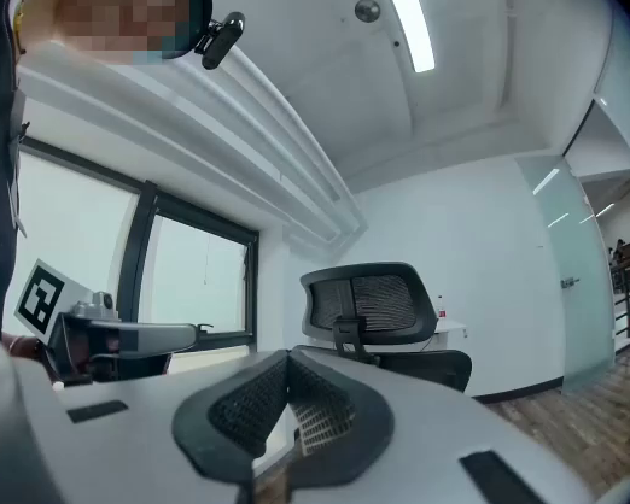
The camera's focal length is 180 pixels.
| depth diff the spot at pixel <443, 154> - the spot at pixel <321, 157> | 85.1 cm. |
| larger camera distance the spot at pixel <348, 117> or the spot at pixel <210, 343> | The spot at pixel <348, 117>. |
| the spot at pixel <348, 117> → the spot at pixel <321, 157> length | 150.0 cm. |
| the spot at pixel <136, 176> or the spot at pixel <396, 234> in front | The spot at pixel <136, 176>. |
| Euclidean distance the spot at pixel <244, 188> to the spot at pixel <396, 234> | 167.9 cm. |
